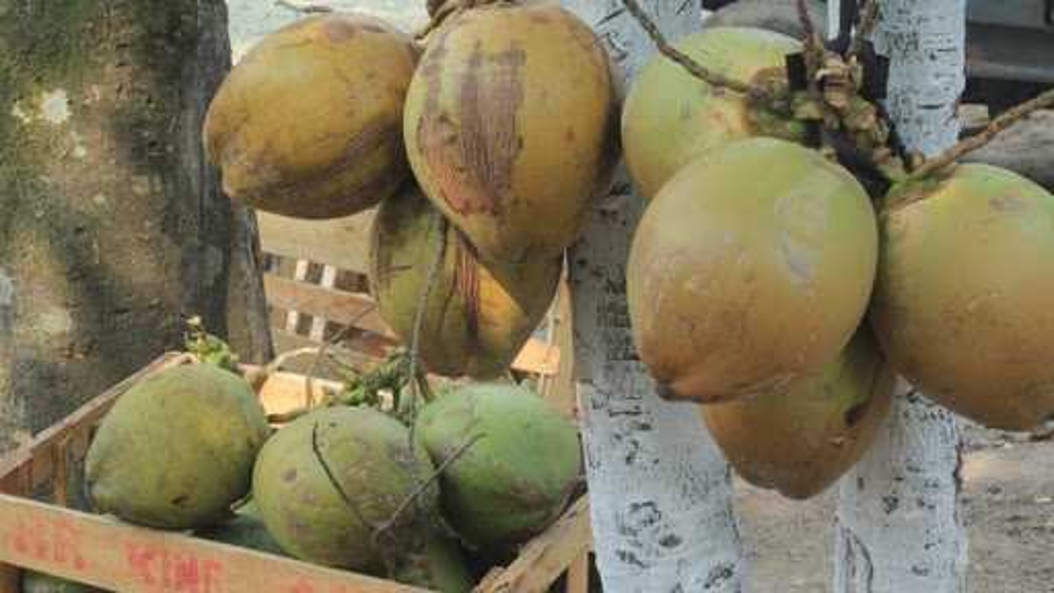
Estimate the camera's range to the wooden slat near (324, 303). Reply in plain English. -> Maybe 13.4 feet.
Give me the depth of the coconut near (750, 270). Reply in plain English. -> Looks like 5.6 feet.
Note to self: check how much farther the point at (128, 83) is from the camera than the point at (542, 132). Reply in plain English. -> by 3.7 feet
I want to know how far the point at (215, 299) is from the camera. Reply in plain English. -> I'd estimate 10.2 feet.
what depth is the point at (423, 318) at
Reply in plain English. -> 6.4 feet from the camera.
How far is it from the point at (423, 318) over to the coconut near (750, 270)? Reply in plain English. -> About 1.1 feet, straight-line.
